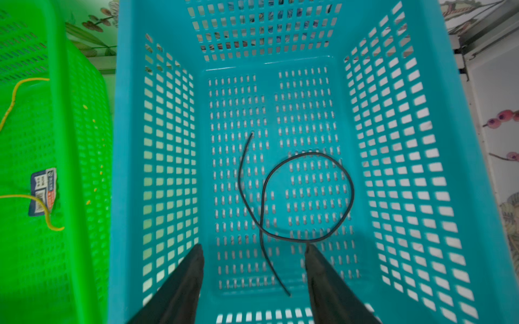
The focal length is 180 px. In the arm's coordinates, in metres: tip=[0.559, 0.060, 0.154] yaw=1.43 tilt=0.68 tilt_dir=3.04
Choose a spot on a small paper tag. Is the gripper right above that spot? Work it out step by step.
Small paper tag: at (44, 178)
Going straight down, the gripper lands at: (258, 224)
Offset right in the picture: about -0.279 m
Offset up in the picture: about 0.049 m
Picture right, in the arm's axes = (cos(yaw), sin(yaw)) = (cos(1.43), sin(1.43)) = (0.140, 0.990)
Picture up, in the arm's axes = (-sin(yaw), cos(yaw)) = (-0.990, 0.140)
Move = offset right * picture right + offset up * picture up = -0.279 * (0.140, 0.990) + 0.049 * (-0.990, 0.140) = (-0.088, -0.269) m
New position = tip + move = (0.559, 0.060) + (-0.088, -0.269) = (0.471, -0.209) m
Distance to move = sqrt((-0.088)^2 + (-0.269)^2) = 0.283 m
Lined up (within 0.02 m)? 0.283 >= 0.02, so no
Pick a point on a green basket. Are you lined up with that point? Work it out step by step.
Green basket: at (56, 133)
Going straight down, the gripper lands at: (258, 224)
Offset right in the picture: about -0.162 m
Offset up in the picture: about 0.076 m
Picture right, in the arm's axes = (cos(yaw), sin(yaw)) = (cos(1.43), sin(1.43)) = (0.140, 0.990)
Picture up, in the arm's axes = (-sin(yaw), cos(yaw)) = (-0.990, 0.140)
Move = offset right * picture right + offset up * picture up = -0.162 * (0.140, 0.990) + 0.076 * (-0.990, 0.140) = (-0.098, -0.150) m
New position = tip + move = (0.559, 0.060) + (-0.098, -0.150) = (0.461, -0.090) m
Distance to move = sqrt((-0.098)^2 + (-0.150)^2) = 0.179 m
Lined up (within 0.02 m)? 0.179 >= 0.02, so no
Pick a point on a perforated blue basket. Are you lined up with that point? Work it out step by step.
Perforated blue basket: at (336, 77)
Going straight down, the gripper lands at: (258, 224)
Offset right in the picture: about 0.104 m
Offset up in the picture: about 0.177 m
Picture right, in the arm's axes = (cos(yaw), sin(yaw)) = (cos(1.43), sin(1.43)) = (0.140, 0.990)
Picture up, in the arm's axes = (-sin(yaw), cos(yaw)) = (-0.990, 0.140)
Move = offset right * picture right + offset up * picture up = 0.104 * (0.140, 0.990) + 0.177 * (-0.990, 0.140) = (-0.161, 0.128) m
New position = tip + move = (0.559, 0.060) + (-0.161, 0.128) = (0.398, 0.188) m
Distance to move = sqrt((-0.161)^2 + 0.128^2) = 0.206 m
Lined up (within 0.02 m)? 0.206 >= 0.02, so no
